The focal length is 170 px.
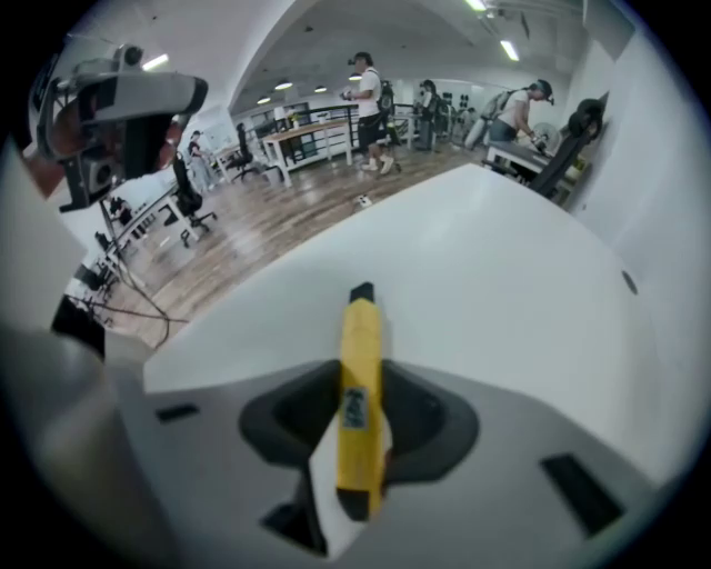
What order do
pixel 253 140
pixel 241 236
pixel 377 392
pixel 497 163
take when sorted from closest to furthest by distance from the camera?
1. pixel 377 392
2. pixel 497 163
3. pixel 241 236
4. pixel 253 140

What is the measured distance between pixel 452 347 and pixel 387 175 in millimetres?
2762

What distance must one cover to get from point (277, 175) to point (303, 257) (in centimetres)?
314.7

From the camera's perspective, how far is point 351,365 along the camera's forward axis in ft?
0.335

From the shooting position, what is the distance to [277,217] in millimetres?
1780

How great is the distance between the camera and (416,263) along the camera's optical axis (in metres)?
0.171

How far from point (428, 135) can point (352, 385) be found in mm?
4631

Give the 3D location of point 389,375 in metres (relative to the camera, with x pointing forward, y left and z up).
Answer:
(0.093, -0.017, -0.058)

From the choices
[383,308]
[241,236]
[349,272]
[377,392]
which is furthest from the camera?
[241,236]

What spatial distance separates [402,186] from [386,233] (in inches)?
88.71

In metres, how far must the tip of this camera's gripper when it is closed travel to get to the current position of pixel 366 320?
0.028

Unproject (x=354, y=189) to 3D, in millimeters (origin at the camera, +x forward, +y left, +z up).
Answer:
(2034, 78, 1205)

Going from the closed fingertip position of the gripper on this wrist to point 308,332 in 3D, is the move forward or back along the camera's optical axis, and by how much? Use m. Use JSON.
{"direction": "forward", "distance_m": 0.025}

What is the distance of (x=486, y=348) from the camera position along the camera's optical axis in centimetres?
11.2

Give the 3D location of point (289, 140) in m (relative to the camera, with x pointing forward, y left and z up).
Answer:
(2.450, 1.346, 2.646)

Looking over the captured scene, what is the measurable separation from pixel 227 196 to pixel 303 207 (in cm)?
216.1

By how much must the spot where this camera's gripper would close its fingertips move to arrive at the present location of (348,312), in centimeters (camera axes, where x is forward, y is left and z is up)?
(1.4, 0.2, 3.0)

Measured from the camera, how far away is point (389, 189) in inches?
78.04

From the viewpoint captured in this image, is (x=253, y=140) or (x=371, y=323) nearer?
(x=371, y=323)

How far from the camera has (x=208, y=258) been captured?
147.4 cm

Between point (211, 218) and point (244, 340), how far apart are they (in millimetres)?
3155

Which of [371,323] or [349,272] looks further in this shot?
[349,272]

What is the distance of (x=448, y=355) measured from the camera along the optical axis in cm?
11.4

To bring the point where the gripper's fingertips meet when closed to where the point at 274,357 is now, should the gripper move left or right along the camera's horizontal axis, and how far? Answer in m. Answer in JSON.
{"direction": "left", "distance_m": 0.063}

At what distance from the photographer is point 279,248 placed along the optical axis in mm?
1445

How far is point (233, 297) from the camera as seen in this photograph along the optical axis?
15.5 centimetres

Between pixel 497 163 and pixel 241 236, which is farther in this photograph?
pixel 241 236
